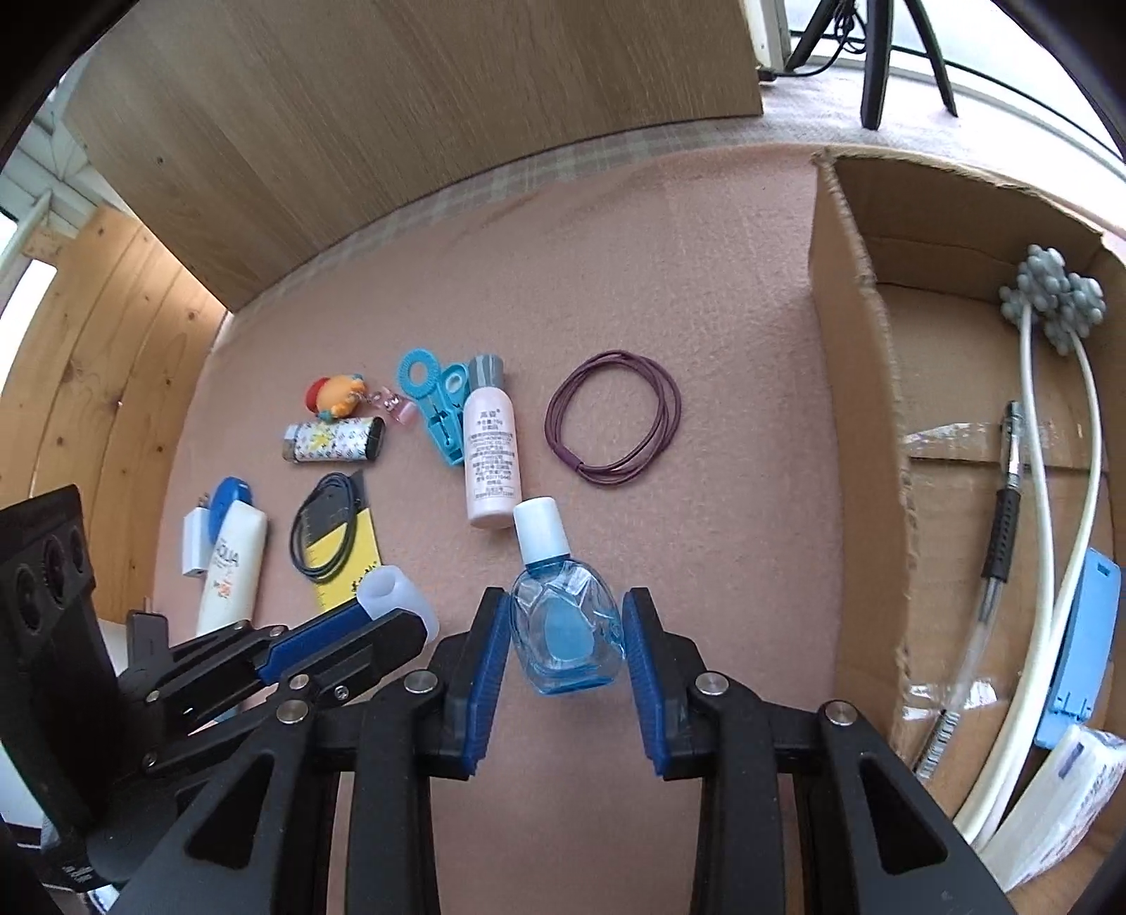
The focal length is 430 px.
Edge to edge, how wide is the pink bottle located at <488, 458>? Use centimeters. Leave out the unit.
2.0
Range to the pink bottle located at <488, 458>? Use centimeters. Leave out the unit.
15.4
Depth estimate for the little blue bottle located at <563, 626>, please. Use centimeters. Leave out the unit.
11.0
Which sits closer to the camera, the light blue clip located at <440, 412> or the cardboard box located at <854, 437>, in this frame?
cardboard box
